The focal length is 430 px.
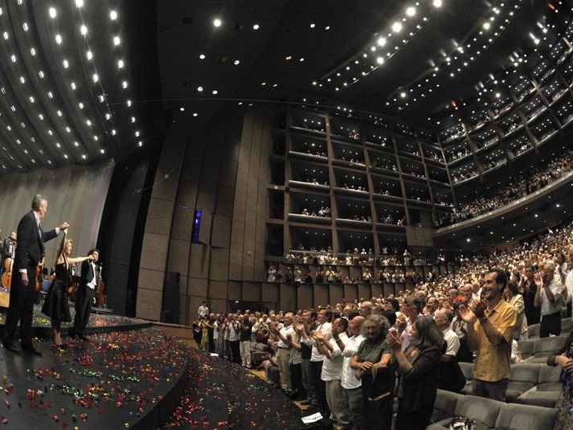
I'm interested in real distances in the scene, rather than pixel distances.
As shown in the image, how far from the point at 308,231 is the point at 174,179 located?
8552 millimetres

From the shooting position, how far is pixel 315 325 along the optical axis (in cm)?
682

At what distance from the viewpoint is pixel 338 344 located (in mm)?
4556

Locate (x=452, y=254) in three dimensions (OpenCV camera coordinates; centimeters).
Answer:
(1028, 243, 2652)

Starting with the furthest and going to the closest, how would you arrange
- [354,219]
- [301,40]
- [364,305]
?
[354,219] → [301,40] → [364,305]

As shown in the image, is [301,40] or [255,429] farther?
[301,40]

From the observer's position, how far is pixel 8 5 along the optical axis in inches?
333

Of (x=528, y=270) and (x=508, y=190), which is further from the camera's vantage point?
(x=508, y=190)

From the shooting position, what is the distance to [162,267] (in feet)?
51.8

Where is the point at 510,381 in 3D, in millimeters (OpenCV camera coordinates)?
(2081, 1543, 3960)

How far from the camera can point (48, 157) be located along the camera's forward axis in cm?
1415

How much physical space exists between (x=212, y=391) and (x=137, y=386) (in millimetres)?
1621

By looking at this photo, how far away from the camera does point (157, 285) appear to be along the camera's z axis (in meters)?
15.6

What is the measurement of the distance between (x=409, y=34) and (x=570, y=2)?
9.00 meters

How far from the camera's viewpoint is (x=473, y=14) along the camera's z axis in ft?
64.8

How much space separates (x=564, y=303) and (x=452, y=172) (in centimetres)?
2606

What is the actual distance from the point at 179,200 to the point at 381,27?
11055 millimetres

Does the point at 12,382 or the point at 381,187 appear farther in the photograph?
the point at 381,187

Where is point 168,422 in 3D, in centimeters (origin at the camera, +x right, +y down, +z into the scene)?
(-83, 146, 306)

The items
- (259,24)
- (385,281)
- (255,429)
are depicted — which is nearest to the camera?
(255,429)

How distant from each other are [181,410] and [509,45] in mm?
25634

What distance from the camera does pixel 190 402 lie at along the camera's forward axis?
3.95m

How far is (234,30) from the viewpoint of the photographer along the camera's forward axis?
39.1 feet
